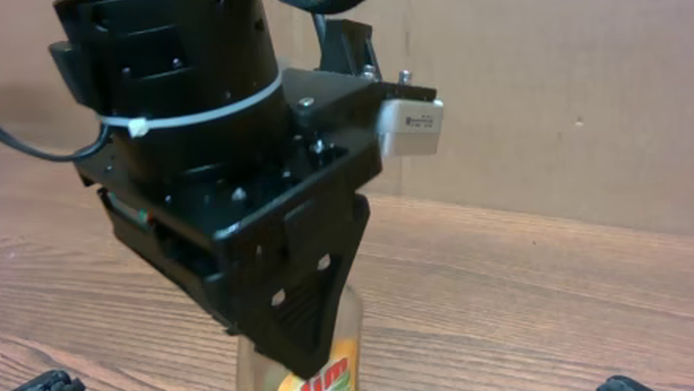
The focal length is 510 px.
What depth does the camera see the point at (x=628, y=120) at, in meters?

0.536 m

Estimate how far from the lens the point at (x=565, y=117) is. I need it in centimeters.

55.7 cm

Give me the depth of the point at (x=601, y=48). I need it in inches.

20.5 in

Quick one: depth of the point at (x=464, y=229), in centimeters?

57.0 cm

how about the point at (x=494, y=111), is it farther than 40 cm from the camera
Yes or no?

Yes

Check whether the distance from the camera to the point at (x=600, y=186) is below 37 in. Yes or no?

Yes

